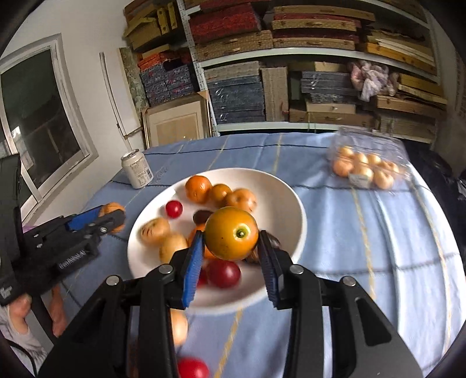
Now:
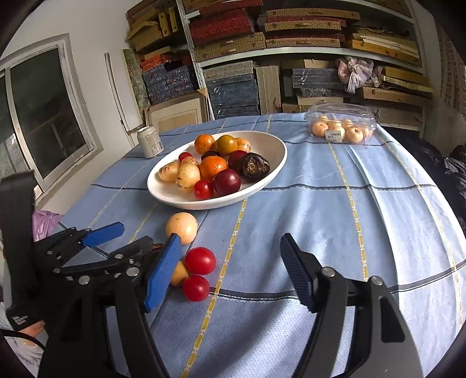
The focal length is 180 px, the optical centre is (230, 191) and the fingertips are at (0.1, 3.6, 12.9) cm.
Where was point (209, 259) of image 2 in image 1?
[201, 371]
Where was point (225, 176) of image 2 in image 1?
[220, 269]
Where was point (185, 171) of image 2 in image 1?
[168, 246]
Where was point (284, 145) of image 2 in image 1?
[300, 205]
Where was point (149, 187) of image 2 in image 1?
[129, 251]
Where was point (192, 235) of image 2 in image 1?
[183, 336]
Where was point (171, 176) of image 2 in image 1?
[154, 241]
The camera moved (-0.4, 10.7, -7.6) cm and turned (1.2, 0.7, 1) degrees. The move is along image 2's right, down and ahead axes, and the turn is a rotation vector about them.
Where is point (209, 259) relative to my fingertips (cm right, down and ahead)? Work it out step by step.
Same point in image 1: (201, 371)
Lens distortion: too large to triangulate
Depth by eye ≈ 17.3 cm
Right of the camera ≈ -2.1 cm
Down from the camera ≈ 6.9 cm
Offset = (right, down, depth) − fingertips = (-2.1, 6.9, 17.3) − (0.1, 3.6, 12.9) = (-2.2, 3.3, 4.4) cm
Is that point where the fingertips would close? no
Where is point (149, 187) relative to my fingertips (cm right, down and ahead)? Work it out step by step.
Same point in image 1: (129, 251)
Lens distortion: too large to triangulate
Depth by eye ≈ 27.7 cm
Right of the camera ≈ -13.4 cm
Down from the camera ≈ -0.6 cm
Offset = (right, down, depth) − fingertips = (-13.4, -0.6, 27.7) − (0.1, 3.6, 12.9) = (-13.5, -4.2, 14.8) cm
Is that point where the fingertips would close? no
